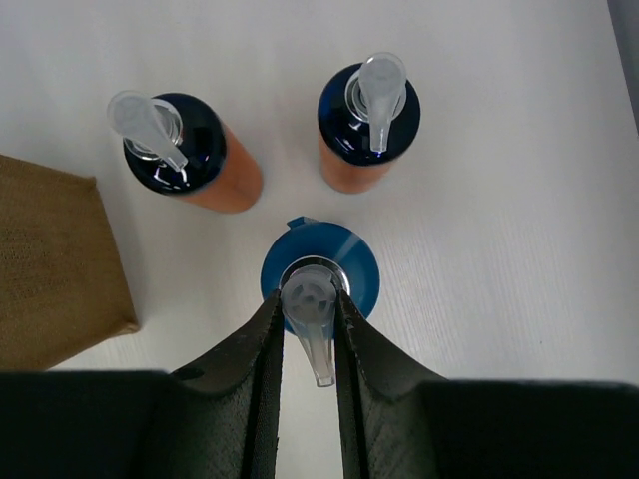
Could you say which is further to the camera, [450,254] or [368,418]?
[450,254]

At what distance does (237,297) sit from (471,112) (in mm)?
259

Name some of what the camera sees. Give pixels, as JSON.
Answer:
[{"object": "bag-side orange bottle", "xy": [191, 150]}]

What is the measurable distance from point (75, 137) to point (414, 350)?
351mm

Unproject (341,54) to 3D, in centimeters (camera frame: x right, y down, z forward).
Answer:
(2.0, -16.3, 33.7)

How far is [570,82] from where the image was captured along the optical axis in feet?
1.100

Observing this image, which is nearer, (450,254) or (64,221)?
(64,221)

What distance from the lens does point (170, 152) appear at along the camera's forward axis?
16.4 cm

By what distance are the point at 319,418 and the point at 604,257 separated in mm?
285

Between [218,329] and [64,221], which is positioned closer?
[64,221]

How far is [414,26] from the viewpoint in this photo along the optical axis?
336 millimetres

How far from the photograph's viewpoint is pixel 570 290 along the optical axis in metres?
0.337

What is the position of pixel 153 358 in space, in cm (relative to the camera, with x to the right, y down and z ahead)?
(-14.6, 10.2, 34.2)

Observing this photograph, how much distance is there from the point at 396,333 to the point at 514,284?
0.111 metres

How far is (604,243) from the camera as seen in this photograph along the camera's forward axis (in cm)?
33.6

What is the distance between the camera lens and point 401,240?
1.110ft

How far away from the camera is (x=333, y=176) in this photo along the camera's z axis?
282 mm

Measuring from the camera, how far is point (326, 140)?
0.208 meters
